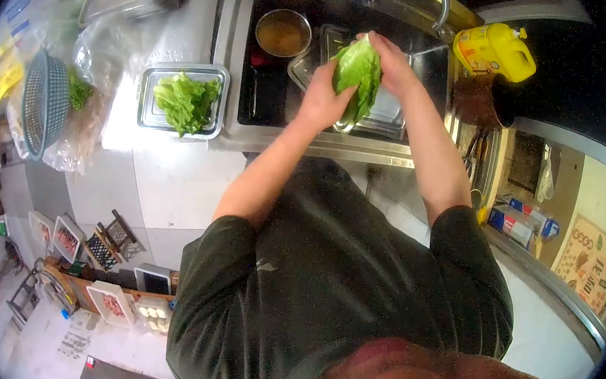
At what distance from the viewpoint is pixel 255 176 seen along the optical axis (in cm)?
35.6

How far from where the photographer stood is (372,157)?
0.618 meters

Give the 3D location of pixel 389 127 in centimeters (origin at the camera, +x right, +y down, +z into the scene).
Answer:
(32.7, -23.1, 77.9)

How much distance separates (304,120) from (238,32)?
334 millimetres

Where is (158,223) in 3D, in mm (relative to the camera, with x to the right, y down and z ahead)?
(-1007, 231, 1331)

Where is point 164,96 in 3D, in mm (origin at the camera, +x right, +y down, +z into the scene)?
(-341, -235, 446)

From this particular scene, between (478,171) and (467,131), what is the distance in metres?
0.181

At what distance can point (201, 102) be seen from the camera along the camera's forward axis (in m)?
0.473

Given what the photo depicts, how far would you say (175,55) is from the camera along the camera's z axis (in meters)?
0.433

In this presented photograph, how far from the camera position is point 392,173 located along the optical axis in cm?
127.4

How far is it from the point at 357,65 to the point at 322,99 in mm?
91

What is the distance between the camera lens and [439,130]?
327mm

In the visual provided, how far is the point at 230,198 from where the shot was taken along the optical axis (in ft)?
1.138

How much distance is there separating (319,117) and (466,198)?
29.4 cm

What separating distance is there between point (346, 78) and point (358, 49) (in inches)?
2.50

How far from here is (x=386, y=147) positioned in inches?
25.55

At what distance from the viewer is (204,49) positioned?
450mm
